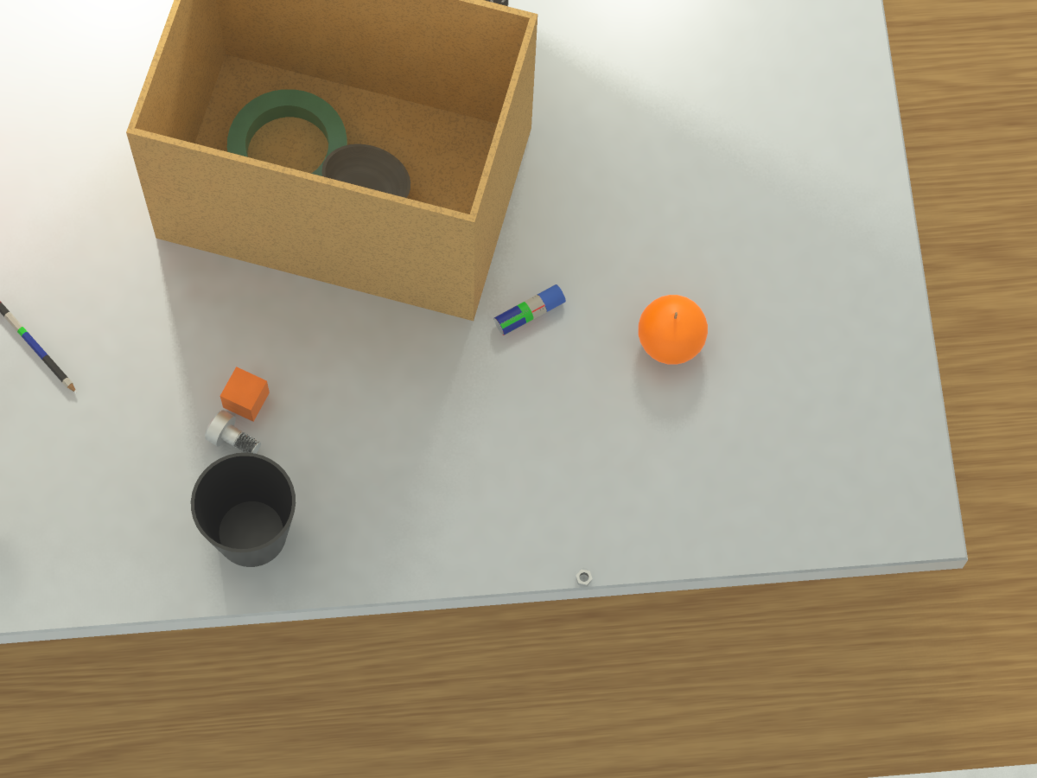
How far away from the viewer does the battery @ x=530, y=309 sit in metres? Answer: 2.30
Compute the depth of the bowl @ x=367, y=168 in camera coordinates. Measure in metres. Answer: 2.34
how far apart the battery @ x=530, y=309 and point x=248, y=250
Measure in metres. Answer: 0.26
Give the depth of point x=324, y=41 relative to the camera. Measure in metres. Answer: 2.32
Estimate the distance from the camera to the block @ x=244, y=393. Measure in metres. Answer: 2.25
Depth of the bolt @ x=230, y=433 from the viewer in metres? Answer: 2.25
